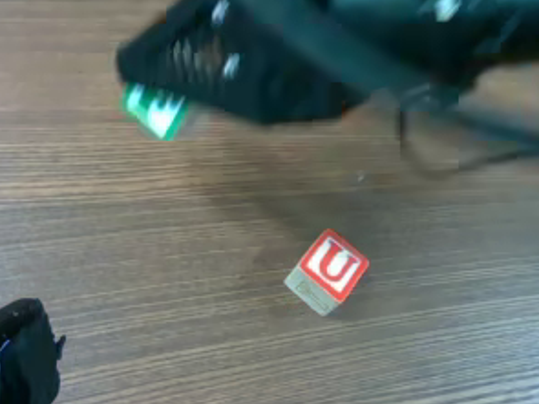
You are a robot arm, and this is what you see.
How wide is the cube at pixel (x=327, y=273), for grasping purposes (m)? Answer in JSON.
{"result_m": 0.030}
